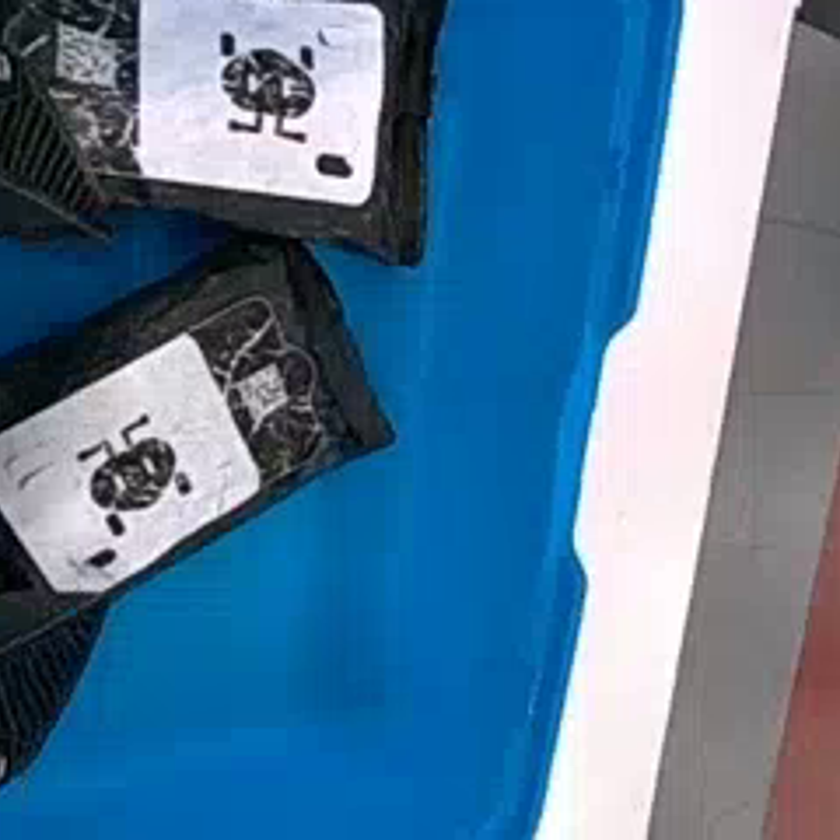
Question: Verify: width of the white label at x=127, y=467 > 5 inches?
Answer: no

